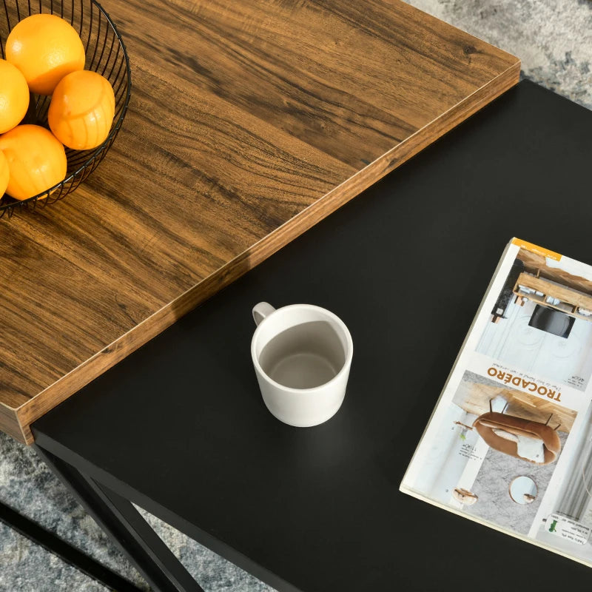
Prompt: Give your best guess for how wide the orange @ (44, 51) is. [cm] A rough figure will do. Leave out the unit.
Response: 6

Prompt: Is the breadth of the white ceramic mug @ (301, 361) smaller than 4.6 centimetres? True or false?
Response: False.

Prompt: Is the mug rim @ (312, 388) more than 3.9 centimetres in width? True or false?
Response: True.

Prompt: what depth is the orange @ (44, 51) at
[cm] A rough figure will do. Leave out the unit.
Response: 100

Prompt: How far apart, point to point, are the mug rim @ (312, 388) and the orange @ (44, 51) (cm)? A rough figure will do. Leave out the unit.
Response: 39

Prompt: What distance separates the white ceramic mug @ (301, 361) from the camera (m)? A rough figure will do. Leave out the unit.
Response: 1.00

